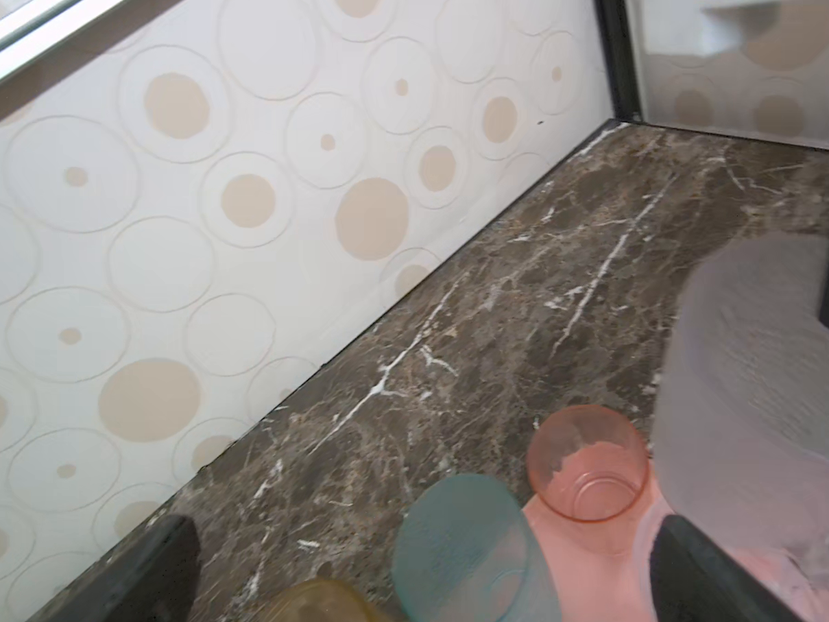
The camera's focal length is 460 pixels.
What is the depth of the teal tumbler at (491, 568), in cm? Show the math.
Physical size ≈ 7.6 cm
Opposite edges: (407, 611), (538, 545)
Size in the image = √((538 − 407)² + (611 − 545)²) = 147 px
Depth = focal length × physical size ÷ size in the image = 460 × 7.6 ÷ 147 = 23.8 cm
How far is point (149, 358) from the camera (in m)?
0.530
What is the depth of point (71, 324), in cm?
48.1
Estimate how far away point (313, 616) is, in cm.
25.0
